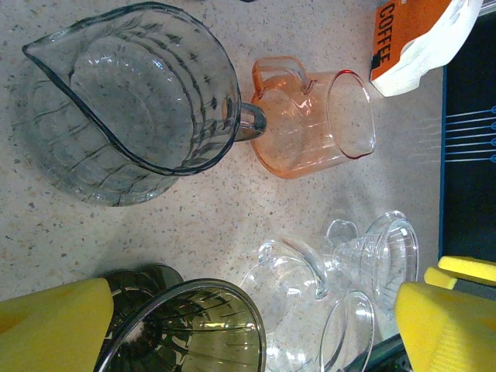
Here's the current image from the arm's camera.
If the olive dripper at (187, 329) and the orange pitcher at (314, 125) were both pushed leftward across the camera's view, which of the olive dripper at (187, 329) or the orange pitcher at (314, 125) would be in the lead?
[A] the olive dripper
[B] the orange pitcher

[A]

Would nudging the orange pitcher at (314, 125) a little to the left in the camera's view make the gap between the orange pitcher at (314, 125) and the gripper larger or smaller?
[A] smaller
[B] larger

[A]

